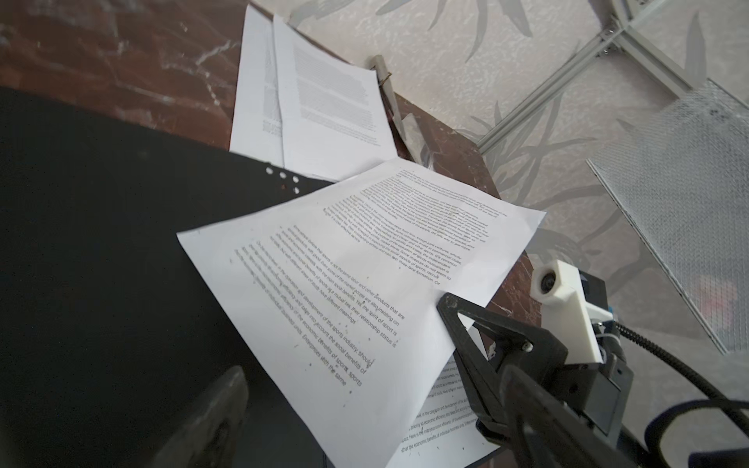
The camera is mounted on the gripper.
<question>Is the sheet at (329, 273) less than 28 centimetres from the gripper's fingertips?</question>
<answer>Yes</answer>
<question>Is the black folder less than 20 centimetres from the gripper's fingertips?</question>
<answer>Yes</answer>
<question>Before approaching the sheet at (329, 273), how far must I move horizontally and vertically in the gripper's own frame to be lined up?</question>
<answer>Left: 3.5 centimetres; down: 4.1 centimetres</answer>
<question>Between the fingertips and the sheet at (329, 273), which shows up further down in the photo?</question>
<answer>The fingertips</answer>
